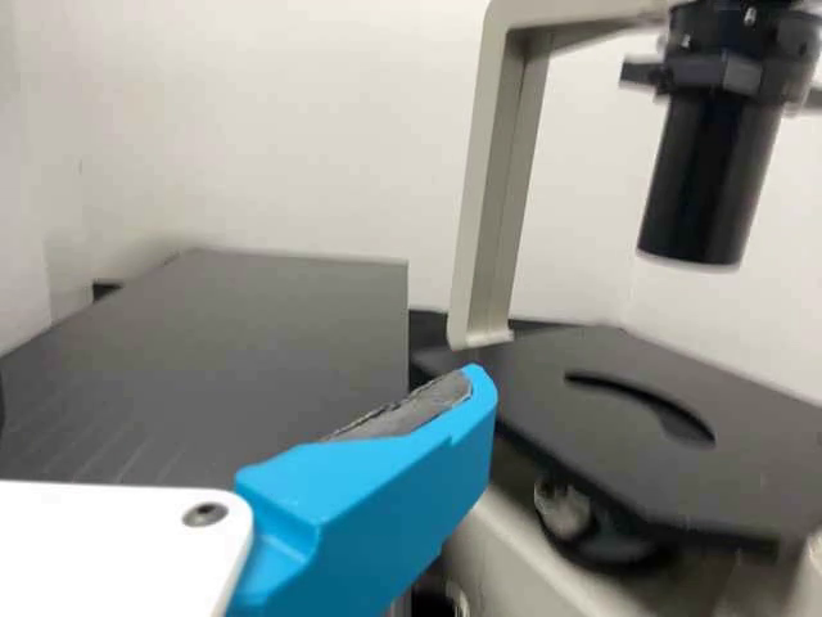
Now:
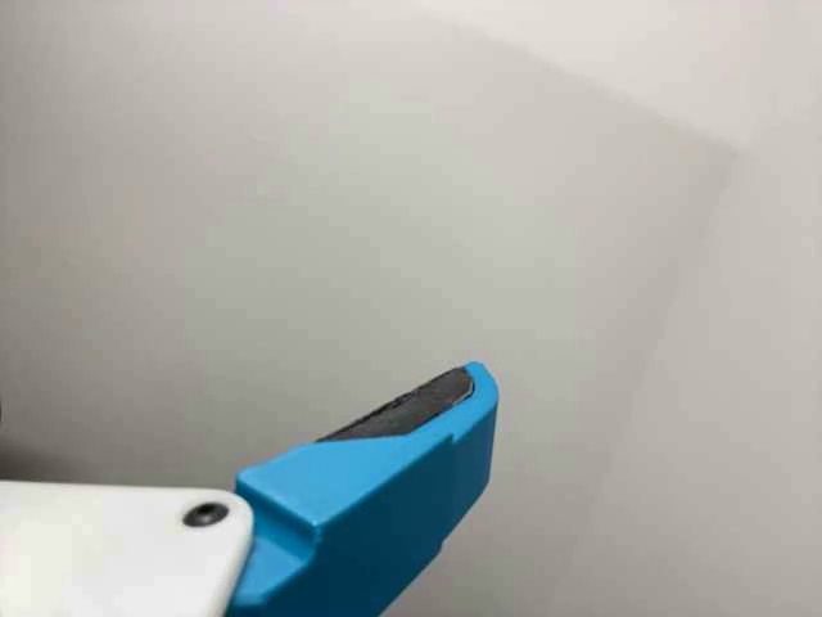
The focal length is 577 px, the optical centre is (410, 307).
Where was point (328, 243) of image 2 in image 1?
out of view
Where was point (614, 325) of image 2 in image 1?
out of view
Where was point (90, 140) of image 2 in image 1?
out of view
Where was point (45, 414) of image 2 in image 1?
[182, 202]
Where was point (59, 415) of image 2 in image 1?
[192, 200]
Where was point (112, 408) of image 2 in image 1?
[227, 184]
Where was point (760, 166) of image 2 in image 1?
out of view
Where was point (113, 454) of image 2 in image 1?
[241, 221]
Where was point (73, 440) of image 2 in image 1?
[209, 217]
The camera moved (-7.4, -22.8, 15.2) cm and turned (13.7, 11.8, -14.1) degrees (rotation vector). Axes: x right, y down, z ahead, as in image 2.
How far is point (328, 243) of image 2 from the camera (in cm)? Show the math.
In image 1: out of view, so can't triangulate
Depth by eye ≈ 75.3 cm
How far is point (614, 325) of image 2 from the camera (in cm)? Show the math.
In image 1: out of view, so can't triangulate
Depth by eye ≈ 77.6 cm
